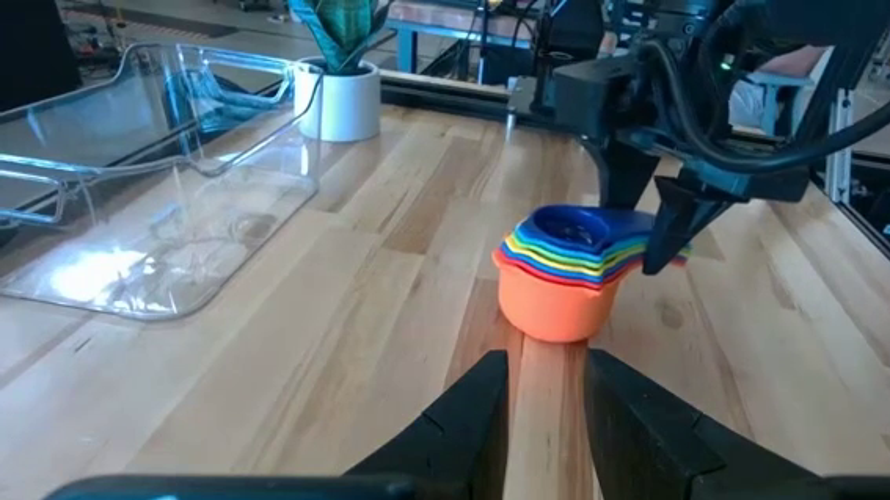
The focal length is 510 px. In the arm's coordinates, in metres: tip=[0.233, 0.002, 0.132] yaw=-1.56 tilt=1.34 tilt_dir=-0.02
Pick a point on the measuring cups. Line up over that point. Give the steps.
Measuring cups: at (569, 276)
Spot straight below the gripper: below the picture
Gap right in the picture ≈ 0.037 m
Gap up in the picture ≈ 0.178 m
Picture right, in the arm's axes = (cos(yaw), sin(yaw)) = (cos(-1.56), sin(-1.56)) = (0.011, -1.000)
Picture up, in the arm's axes = (-sin(yaw), cos(yaw)) = (1.000, 0.011)
Move = gap right * picture right + gap up * picture up = 0.037 * (0.011, -1.000) + 0.178 * (1.000, 0.011) = (0.178, -0.035) m
New position = tip + move = (0.233, 0.002) + (0.178, -0.035) = (0.411, -0.033) m
Length of the move = sqrt(0.178^2 + (-0.035)^2) = 0.181 m
Lined up before the move (within 0.02 m)? 0.181 >= 0.02, so no
